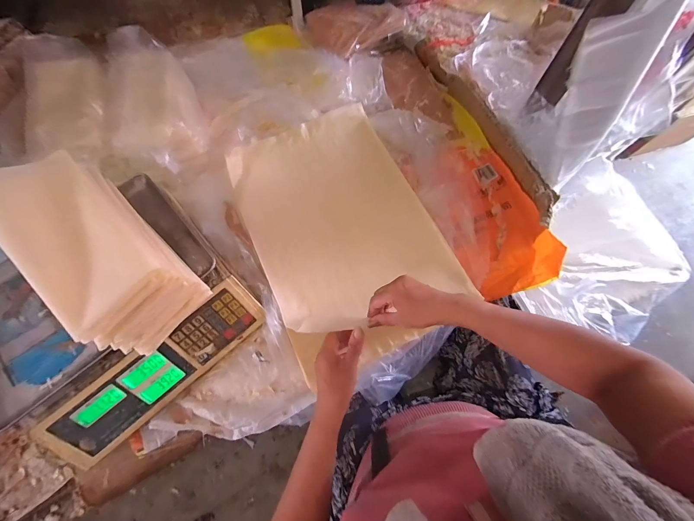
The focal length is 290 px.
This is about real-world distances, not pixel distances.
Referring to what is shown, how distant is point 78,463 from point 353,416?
40.7 centimetres

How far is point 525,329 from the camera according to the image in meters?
0.348

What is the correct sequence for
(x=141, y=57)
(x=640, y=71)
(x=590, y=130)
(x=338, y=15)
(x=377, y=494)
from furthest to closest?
(x=338, y=15)
(x=141, y=57)
(x=590, y=130)
(x=640, y=71)
(x=377, y=494)

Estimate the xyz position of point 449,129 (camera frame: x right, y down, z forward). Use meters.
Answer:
(0.229, -0.293, 0.656)

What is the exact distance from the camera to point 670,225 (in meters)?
1.221

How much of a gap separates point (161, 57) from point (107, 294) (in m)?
0.552

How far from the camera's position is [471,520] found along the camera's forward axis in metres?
0.233

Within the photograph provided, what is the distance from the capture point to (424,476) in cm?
31.3

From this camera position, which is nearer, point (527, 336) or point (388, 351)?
point (527, 336)

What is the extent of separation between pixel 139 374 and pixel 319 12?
91.4cm

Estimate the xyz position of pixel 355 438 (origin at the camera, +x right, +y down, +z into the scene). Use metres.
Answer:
(0.014, 0.302, 0.495)

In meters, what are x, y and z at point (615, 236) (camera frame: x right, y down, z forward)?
(0.663, -0.059, 0.723)

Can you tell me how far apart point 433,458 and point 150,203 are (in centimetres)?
54.9

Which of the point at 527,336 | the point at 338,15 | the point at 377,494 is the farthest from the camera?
the point at 338,15

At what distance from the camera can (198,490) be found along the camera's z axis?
837mm

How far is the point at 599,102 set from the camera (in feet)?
1.373

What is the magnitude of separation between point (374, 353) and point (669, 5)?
57.2cm

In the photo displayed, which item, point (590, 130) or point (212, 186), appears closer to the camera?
point (590, 130)

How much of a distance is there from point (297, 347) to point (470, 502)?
302 mm

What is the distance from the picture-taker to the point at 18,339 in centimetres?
40.8

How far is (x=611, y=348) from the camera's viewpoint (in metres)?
0.315

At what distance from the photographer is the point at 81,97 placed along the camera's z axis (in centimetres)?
54.5

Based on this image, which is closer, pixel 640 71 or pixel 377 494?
pixel 377 494
